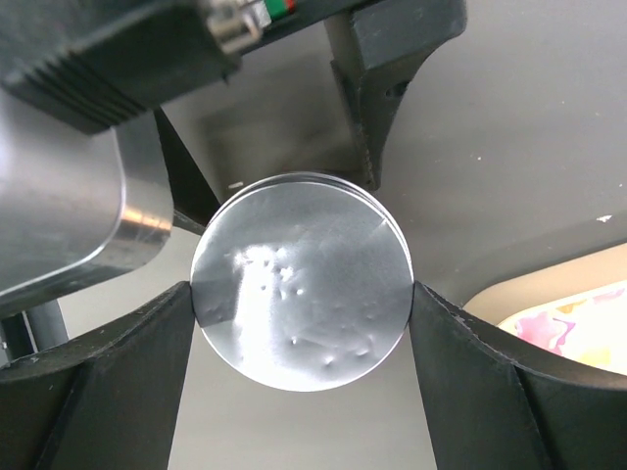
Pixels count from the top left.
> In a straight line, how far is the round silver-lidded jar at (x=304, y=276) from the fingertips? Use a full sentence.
The Euclidean distance from the gripper fingertips to the round silver-lidded jar at (x=304, y=276) is 1.6 centimeters.
